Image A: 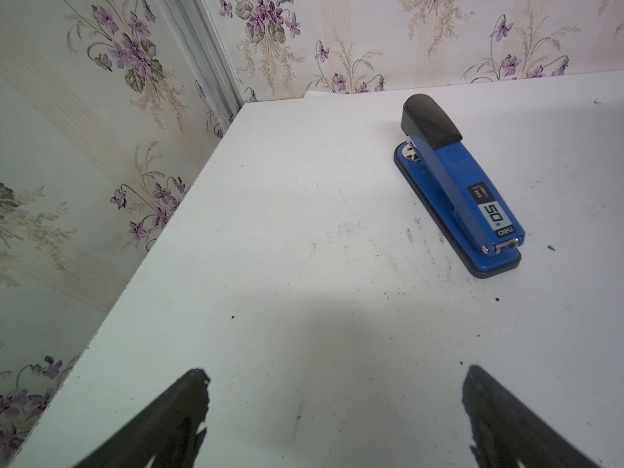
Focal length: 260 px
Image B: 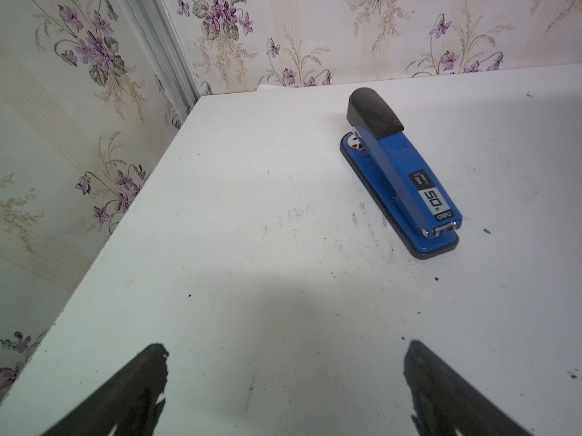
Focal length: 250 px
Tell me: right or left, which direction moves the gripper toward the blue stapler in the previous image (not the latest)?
Right

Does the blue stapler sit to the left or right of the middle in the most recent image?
Right

